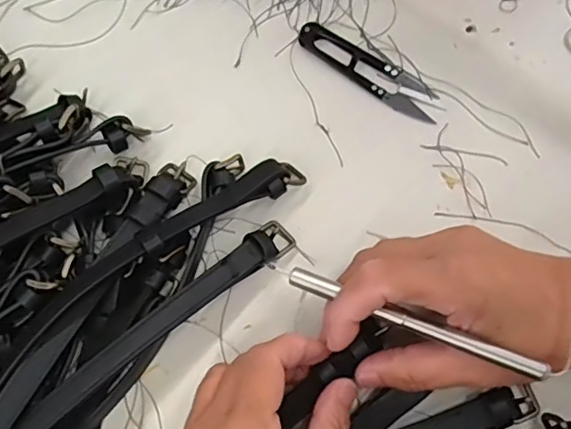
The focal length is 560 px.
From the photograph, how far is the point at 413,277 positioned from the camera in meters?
0.248

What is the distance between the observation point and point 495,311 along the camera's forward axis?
25.1 cm

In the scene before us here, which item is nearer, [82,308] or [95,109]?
[82,308]

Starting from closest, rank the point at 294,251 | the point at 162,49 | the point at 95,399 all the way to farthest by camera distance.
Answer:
the point at 95,399, the point at 294,251, the point at 162,49

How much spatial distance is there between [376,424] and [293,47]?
0.771 ft

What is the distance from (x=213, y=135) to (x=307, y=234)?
89 mm

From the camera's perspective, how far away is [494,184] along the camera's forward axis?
34.2 cm

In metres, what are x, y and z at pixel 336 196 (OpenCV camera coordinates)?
(0.031, -0.011, 0.343)

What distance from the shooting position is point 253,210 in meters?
0.340

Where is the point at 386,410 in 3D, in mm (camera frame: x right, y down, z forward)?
(53, 103, 295)

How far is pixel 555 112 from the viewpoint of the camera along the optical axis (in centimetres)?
34.6

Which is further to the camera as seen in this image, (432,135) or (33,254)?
(432,135)

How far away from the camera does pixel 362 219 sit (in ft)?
1.115

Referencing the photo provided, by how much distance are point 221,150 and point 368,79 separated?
0.340 feet

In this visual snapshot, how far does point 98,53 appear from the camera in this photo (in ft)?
1.227

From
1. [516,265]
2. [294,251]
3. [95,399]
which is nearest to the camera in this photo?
[516,265]

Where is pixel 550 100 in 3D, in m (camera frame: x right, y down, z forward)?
(0.161, -0.069, 0.347)

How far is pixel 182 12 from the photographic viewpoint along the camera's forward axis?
1.247 ft

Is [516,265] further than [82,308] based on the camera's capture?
No

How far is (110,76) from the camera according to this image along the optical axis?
369 millimetres

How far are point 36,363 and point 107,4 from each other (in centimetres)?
24.2

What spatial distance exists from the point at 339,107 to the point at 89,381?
21.7cm

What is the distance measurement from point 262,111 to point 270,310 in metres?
0.126
